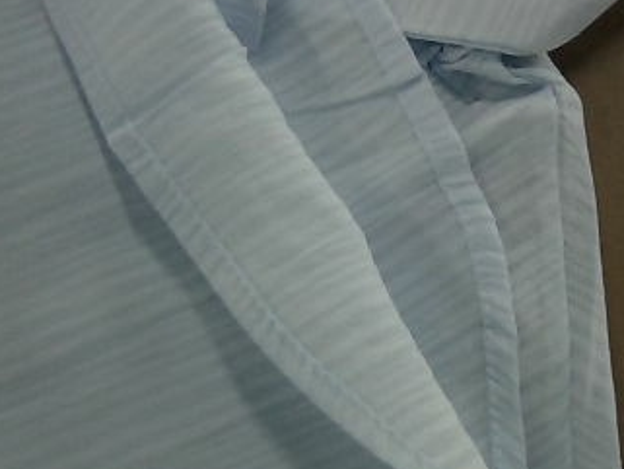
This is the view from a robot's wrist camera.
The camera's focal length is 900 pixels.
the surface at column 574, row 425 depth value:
8.9 inches.
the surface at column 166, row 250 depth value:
9.8 inches.
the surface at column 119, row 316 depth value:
9.7 inches.
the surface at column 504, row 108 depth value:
9.6 inches.
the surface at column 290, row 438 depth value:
9.2 inches.
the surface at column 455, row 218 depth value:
9.4 inches.
